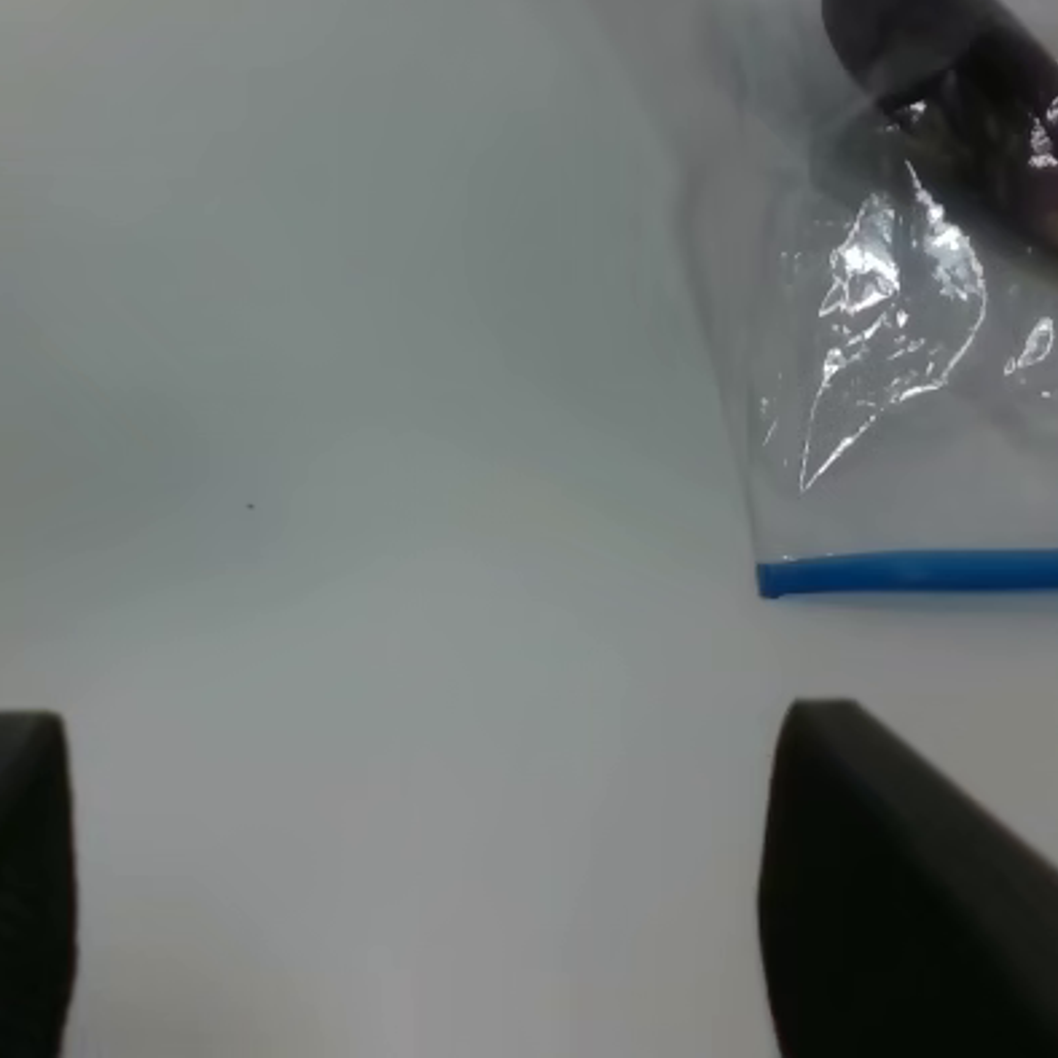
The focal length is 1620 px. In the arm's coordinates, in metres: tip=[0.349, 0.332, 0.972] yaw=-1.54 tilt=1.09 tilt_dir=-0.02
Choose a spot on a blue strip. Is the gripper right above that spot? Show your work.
Blue strip: pixel (1021, 567)
Where the gripper would land: below the picture
Offset right in the picture ≈ 0.169 m
Offset up in the picture ≈ 0.164 m
Picture right, in the arm's axes = (cos(yaw), sin(yaw)) = (cos(-1.54), sin(-1.54)) = (0.031, -1.000)
Picture up, in the arm's axes = (-sin(yaw), cos(yaw)) = (1.000, 0.031)
Move = offset right · picture right + offset up · picture up = 0.169 · (0.031, -1.000) + 0.164 · (1.000, 0.031) = (0.169, -0.164) m
New position = tip + move = (0.349, 0.332) + (0.169, -0.164) = (0.518, 0.168) m
Distance to move = √(0.169² + (-0.164)²) = 0.235 m
Lined up (within 0.02 m)? 0.235 ≥ 0.02, so no
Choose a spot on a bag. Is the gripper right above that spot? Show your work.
Bag: pixel (954, 213)
Where the gripper would land: below the picture
Offset right in the picture ≈ 0.178 m
Offset up in the picture ≈ 0.282 m
Picture right, in the arm's axes = (cos(yaw), sin(yaw)) = (cos(-1.54), sin(-1.54)) = (0.031, -1.000)
Picture up, in the arm's axes = (-sin(yaw), cos(yaw)) = (1.000, 0.031)
Move = offset right · picture right + offset up · picture up = 0.178 · (0.031, -1.000) + 0.282 · (1.000, 0.031) = (0.288, -0.169) m
New position = tip + move = (0.349, 0.332) + (0.288, -0.169) = (0.637, 0.163) m
Distance to move = √(0.288² + (-0.169)²) = 0.334 m
Lined up (within 0.02 m)? 0.334 ≥ 0.02, so no
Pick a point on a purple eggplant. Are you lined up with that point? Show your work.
Purple eggplant: pixel (986, 106)
Where the gripper would land: below the picture
Offset right in the picture ≈ 0.176 m
Offset up in the picture ≈ 0.288 m
Picture right, in the arm's axes = (cos(yaw), sin(yaw)) = (cos(-1.54), sin(-1.54)) = (0.031, -1.000)
Picture up, in the arm's axes = (-sin(yaw), cos(yaw)) = (1.000, 0.031)
Move = offset right · picture right + offset up · picture up = 0.176 · (0.031, -1.000) + 0.288 · (1.000, 0.031) = (0.293, -0.167) m
New position = tip + move = (0.349, 0.332) + (0.293, -0.167) = (0.642, 0.165) m
Distance to move = √(0.293² + (-0.167)²) = 0.337 m
Lined up (within 0.02 m)? 0.337 ≥ 0.02, so no
